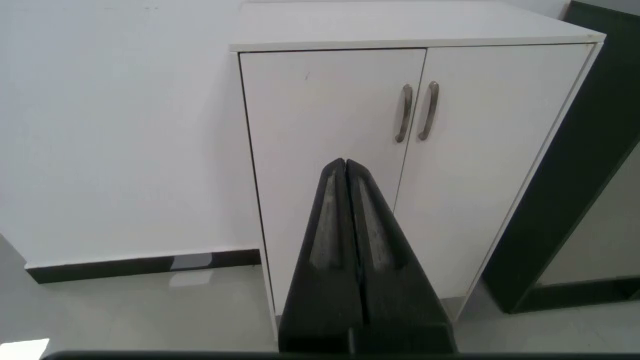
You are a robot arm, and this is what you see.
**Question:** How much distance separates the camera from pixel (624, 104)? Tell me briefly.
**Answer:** 20.8 in from the camera.

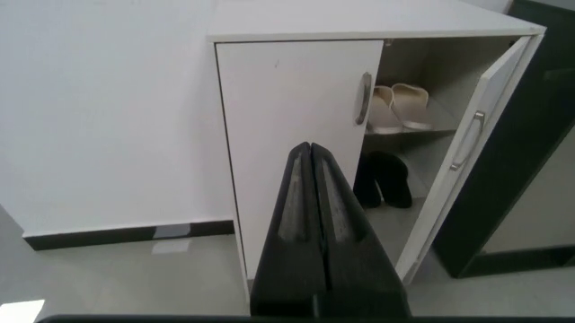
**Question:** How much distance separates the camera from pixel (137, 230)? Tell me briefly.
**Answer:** 35.1 in from the camera.

